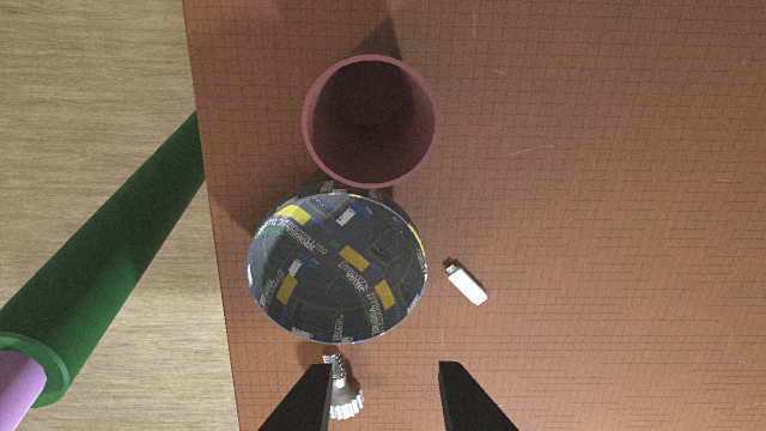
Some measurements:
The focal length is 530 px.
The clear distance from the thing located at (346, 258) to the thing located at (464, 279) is 4.0 cm.
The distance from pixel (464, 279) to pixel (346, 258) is 10.3 cm.
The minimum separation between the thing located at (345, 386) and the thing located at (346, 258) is 4.3 cm.
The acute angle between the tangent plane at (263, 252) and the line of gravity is 25 deg.
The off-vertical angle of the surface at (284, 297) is 19 deg.
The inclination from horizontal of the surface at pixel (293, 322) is 86 deg.
